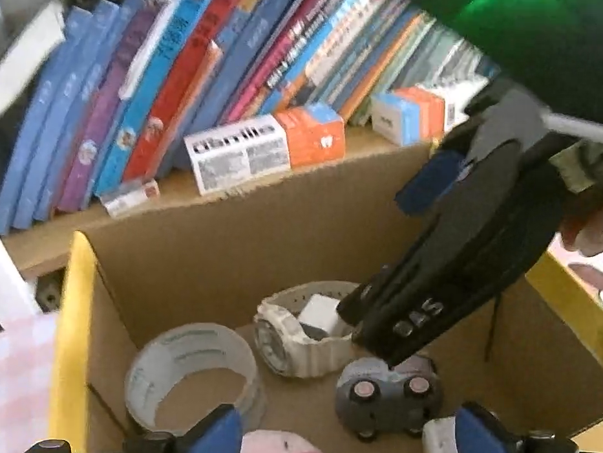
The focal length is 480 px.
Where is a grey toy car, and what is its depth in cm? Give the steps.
Pixel: (390, 399)
Edges: (334, 404), (442, 387)
Size in the image = sqrt((442 - 334)^2 + (404 - 387)^2) = 109 px
Real size ≈ 6.0 cm
Depth = focal length * real size / size in the image = 480 * 6.0 / 109 = 26.4 cm
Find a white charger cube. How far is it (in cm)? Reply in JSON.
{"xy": [320, 312], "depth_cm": 32.3}
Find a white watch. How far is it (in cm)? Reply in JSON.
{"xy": [284, 340], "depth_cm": 28.7}
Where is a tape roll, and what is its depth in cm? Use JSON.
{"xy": [191, 378], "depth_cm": 31.5}
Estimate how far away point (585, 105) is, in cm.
9.1
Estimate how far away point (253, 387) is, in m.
0.267
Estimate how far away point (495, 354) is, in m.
0.296
